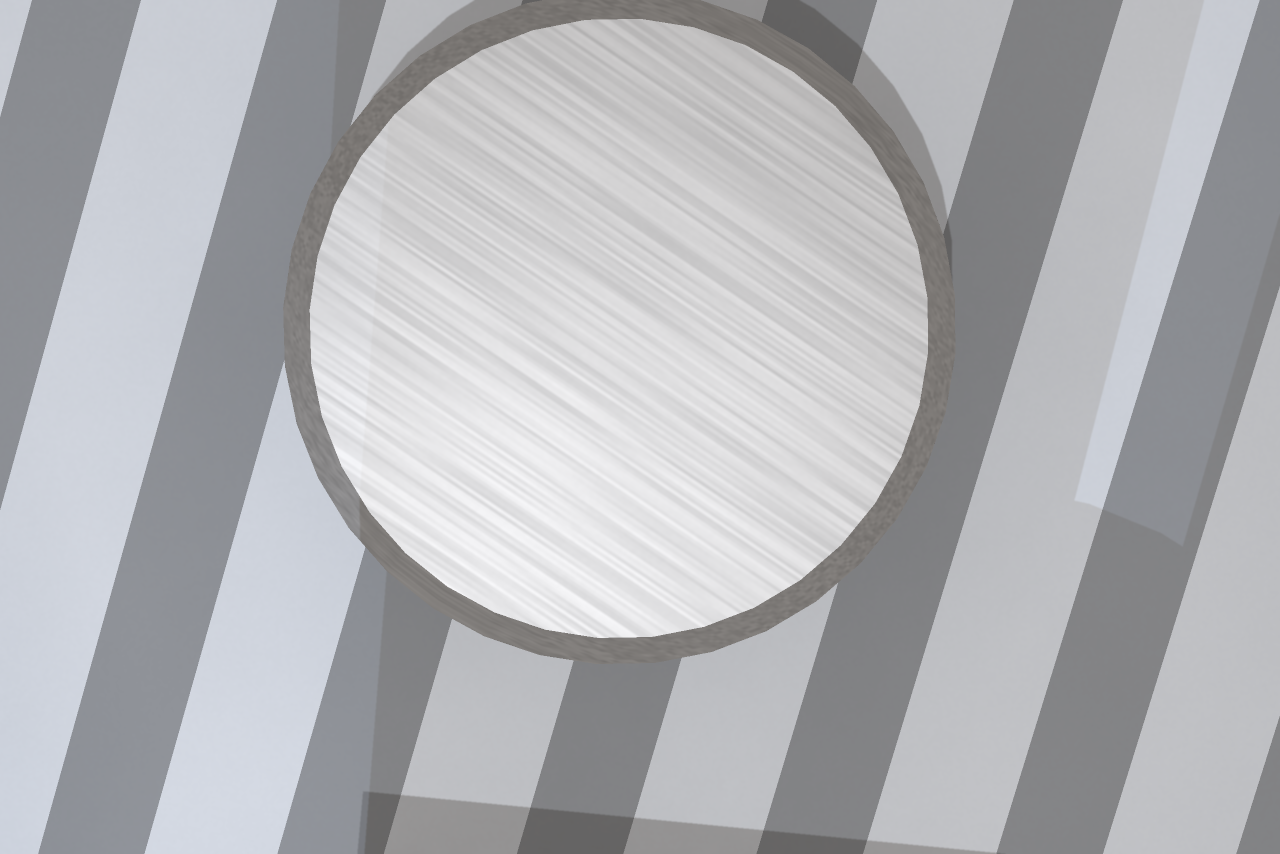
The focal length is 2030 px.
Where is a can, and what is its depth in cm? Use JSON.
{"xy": [619, 328], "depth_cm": 25.1}
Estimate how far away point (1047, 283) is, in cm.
28.6
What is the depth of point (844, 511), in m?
0.253
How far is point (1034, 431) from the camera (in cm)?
28.7
